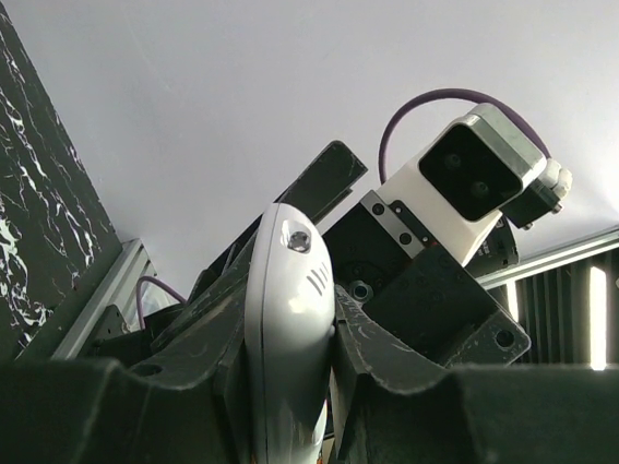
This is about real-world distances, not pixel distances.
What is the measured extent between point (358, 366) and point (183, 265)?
2.417ft

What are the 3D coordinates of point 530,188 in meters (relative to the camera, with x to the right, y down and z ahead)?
(0.099, -0.019, 0.192)

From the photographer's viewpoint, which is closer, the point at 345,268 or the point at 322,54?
the point at 345,268

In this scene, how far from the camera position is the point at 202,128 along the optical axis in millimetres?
689

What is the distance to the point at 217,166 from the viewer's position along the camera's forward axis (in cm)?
71.5

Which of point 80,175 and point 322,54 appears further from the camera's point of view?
point 322,54

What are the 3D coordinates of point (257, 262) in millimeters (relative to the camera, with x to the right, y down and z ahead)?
(-12, 7, 96)

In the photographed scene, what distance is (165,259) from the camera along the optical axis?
2.506 ft

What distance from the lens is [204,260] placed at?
2.547ft

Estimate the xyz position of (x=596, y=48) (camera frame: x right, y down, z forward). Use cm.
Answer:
(48.3, -30.8, 72.5)

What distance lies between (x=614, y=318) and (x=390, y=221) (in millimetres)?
3165

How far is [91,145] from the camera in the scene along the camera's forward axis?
0.67 metres

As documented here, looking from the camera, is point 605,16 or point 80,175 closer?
point 80,175

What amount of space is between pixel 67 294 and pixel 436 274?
0.42 metres

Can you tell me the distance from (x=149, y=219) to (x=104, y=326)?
10.49 inches

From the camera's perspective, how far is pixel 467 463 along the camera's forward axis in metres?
0.04

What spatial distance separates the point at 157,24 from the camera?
2.057ft

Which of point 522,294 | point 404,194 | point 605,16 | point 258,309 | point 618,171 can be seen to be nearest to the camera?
point 258,309

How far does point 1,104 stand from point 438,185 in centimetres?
48.5

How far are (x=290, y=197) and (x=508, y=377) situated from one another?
169 mm

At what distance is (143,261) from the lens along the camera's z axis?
732 mm

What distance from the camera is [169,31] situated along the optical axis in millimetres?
632

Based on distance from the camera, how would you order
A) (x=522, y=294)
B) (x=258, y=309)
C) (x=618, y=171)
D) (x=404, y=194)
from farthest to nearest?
(x=522, y=294) → (x=618, y=171) → (x=404, y=194) → (x=258, y=309)
